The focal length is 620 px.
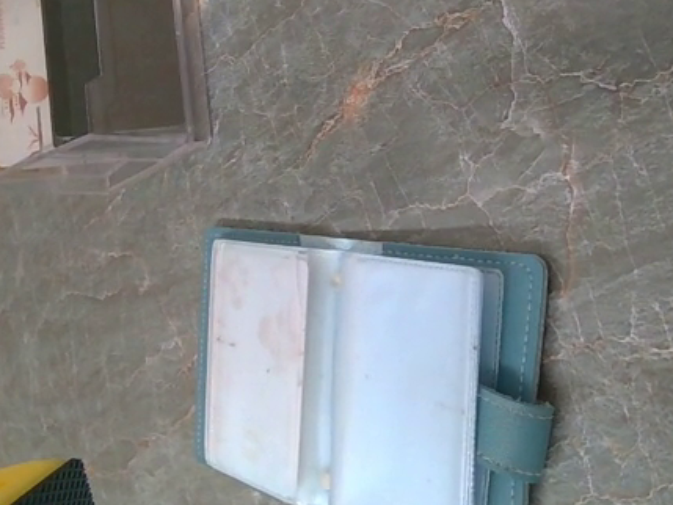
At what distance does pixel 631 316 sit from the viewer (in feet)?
0.504

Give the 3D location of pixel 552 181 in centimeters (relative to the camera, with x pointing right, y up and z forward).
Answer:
(6.1, 2.0, 16.8)

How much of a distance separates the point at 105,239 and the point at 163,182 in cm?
6.3

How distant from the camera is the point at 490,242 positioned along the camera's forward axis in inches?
7.18

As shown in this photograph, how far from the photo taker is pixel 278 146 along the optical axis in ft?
0.812

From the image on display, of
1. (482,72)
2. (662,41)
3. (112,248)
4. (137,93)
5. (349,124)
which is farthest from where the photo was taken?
(112,248)

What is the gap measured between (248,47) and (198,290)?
109 mm

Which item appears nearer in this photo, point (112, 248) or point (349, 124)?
point (349, 124)

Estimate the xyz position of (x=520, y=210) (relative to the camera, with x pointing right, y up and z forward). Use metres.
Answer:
(0.054, 0.012, 0.175)

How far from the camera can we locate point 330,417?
21.5 cm

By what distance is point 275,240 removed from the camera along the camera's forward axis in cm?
24.2

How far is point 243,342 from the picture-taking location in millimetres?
245

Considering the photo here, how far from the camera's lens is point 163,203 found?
0.304m

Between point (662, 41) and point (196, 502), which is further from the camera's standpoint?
point (196, 502)

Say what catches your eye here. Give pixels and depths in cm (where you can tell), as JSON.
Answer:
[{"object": "pale pinkish card", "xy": [258, 358], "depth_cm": 23.9}, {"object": "clear stand", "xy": [116, 123]}, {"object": "wallet", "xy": [509, 342], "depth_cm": 17.0}]

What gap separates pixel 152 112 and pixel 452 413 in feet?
0.599

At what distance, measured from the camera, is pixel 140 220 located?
31.9 cm

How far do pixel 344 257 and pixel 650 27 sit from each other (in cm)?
11.5
